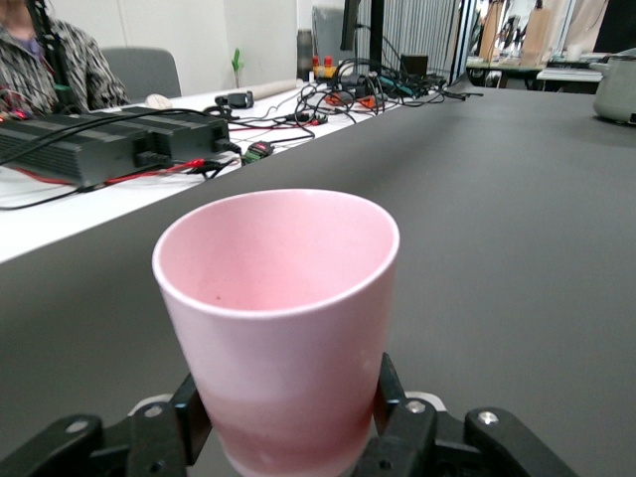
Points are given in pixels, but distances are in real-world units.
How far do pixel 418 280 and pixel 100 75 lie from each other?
1531 mm

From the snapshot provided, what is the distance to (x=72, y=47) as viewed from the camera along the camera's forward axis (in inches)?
53.51

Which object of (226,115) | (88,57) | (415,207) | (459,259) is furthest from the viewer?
(88,57)

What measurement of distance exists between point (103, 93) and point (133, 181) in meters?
1.10

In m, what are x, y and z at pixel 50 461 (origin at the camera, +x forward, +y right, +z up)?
(0.091, -0.065, -0.052)

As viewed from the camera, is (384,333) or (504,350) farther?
(504,350)

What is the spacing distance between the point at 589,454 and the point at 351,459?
134mm

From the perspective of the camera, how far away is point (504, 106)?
1.09 m

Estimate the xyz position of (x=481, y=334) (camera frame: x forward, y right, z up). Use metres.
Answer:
(0.253, 0.106, -0.061)

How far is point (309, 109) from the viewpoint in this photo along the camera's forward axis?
3.399 ft

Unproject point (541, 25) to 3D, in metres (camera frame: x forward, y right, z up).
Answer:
(2.500, 1.439, 1.424)

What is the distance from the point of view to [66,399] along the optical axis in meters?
0.20

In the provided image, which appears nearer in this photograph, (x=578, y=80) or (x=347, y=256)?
(x=347, y=256)

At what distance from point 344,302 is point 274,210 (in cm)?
6.3

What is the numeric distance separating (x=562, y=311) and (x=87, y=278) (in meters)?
0.36

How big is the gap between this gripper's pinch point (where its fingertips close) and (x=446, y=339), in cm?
12.4

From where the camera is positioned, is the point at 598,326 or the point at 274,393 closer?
the point at 274,393

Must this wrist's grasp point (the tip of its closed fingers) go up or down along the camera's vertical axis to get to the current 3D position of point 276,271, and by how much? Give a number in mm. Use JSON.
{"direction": "up", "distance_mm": 51}

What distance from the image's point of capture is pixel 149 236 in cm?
37.6

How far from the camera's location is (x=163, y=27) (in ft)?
7.41

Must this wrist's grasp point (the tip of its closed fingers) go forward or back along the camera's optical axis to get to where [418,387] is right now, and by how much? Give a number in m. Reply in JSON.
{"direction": "forward", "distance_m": 0.050}

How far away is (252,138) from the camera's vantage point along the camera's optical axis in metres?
0.76

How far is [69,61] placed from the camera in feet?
4.40

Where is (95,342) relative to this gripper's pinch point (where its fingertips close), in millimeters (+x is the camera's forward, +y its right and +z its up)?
(80, -134, -1)

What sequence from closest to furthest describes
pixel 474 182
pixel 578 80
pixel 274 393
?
pixel 274 393, pixel 474 182, pixel 578 80

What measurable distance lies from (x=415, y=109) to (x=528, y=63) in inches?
83.66

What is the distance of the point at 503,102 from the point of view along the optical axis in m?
1.15
